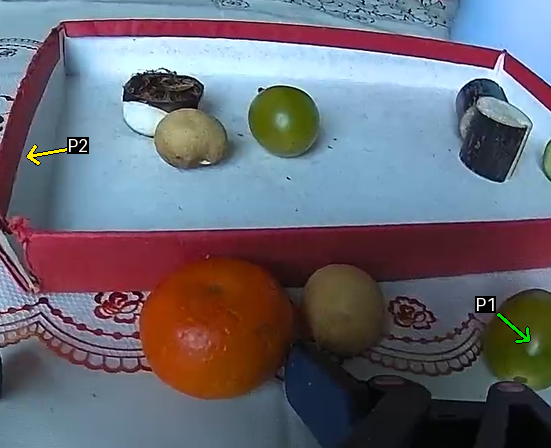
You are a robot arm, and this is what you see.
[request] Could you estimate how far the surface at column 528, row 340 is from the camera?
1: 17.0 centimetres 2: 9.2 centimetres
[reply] 1: 17.0 centimetres
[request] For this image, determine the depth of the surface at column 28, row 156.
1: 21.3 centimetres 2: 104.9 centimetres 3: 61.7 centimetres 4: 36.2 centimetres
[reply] 1: 21.3 centimetres
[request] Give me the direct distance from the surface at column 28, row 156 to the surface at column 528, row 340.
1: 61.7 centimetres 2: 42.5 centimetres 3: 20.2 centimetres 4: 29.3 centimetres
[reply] 3: 20.2 centimetres
